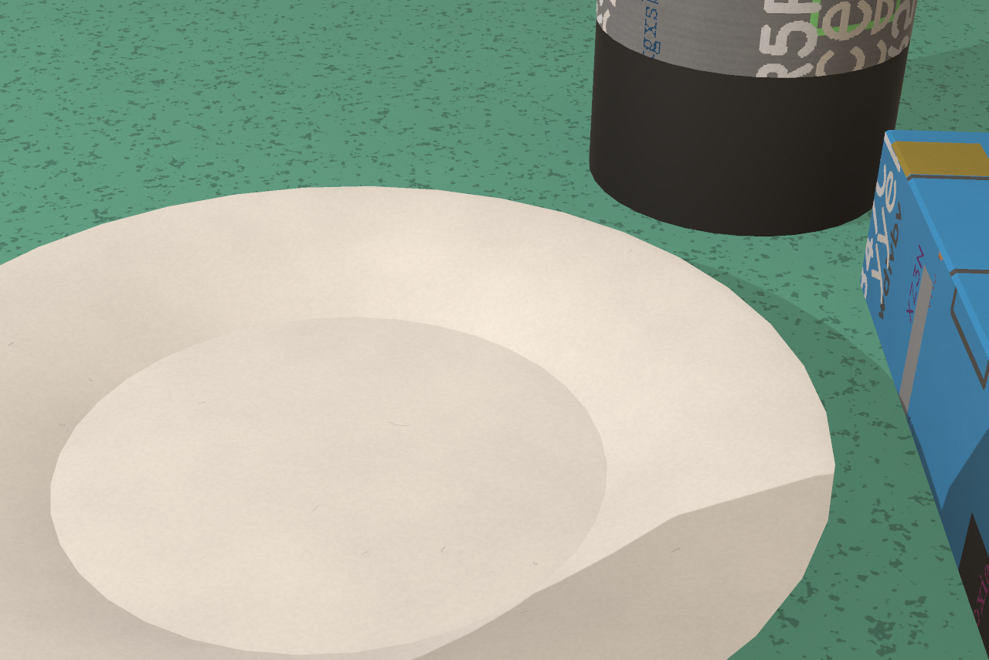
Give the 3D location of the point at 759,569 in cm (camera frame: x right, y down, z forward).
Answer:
(4.0, 3.6, 22.0)

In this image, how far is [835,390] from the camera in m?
0.288

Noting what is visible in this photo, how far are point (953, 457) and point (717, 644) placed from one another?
0.066m

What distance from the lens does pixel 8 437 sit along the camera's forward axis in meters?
0.258

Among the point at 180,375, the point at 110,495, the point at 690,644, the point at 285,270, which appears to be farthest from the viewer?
the point at 285,270

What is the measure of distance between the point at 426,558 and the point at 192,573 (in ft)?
0.125

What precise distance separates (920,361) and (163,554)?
5.55 inches

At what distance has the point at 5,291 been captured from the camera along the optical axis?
28.9cm

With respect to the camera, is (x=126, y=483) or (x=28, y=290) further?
(x=28, y=290)

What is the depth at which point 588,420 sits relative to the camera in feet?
0.891

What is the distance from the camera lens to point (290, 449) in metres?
0.263

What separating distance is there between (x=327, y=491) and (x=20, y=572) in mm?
53

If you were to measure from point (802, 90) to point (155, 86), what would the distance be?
0.629 feet

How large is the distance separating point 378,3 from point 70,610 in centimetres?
30.1

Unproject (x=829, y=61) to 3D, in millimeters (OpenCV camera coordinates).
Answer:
(75, -60, 322)

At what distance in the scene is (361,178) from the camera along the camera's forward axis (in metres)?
0.368

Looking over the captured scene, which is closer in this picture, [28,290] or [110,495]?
[110,495]

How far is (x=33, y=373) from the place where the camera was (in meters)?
0.273

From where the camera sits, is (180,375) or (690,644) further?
(180,375)

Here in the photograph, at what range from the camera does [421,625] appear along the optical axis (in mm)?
224

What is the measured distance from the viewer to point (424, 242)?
12.37 inches

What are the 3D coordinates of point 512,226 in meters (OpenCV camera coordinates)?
(0.004, -0.023, 0.316)

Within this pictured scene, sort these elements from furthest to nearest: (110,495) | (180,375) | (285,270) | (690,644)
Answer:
(285,270), (180,375), (110,495), (690,644)
